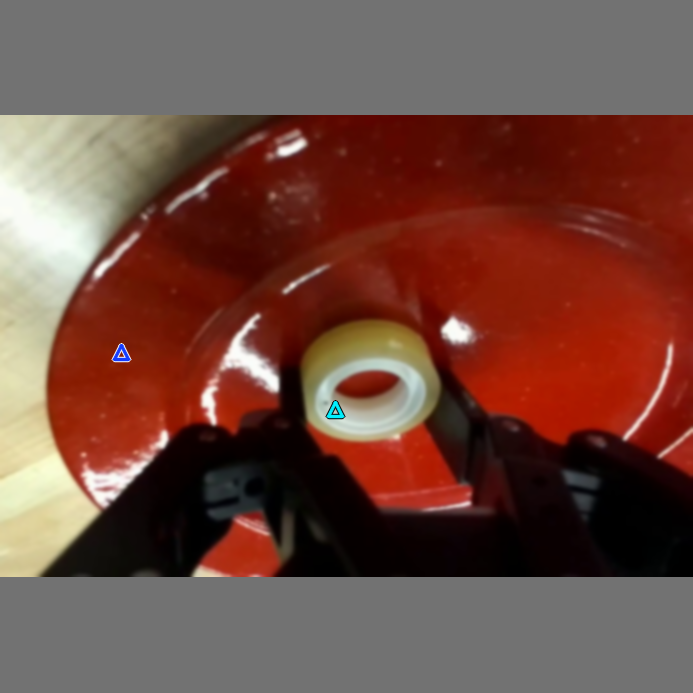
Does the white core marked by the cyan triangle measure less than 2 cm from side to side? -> No
